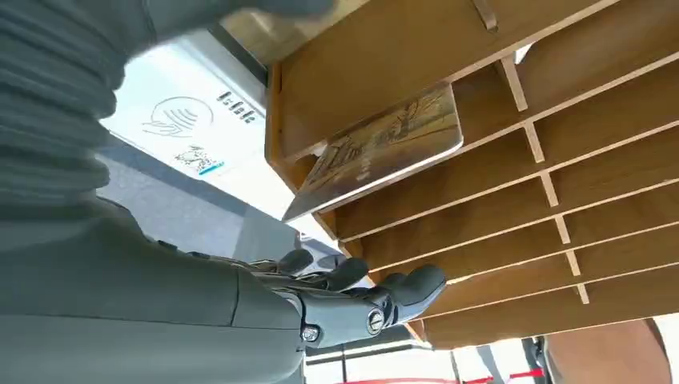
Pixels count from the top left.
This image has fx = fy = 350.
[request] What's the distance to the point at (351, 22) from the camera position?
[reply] 169 mm
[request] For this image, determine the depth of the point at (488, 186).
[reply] 149 mm
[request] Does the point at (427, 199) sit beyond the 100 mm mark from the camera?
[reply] Yes
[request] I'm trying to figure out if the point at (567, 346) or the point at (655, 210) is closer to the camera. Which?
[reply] The point at (655, 210)
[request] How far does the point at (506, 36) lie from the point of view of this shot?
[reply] 117 mm
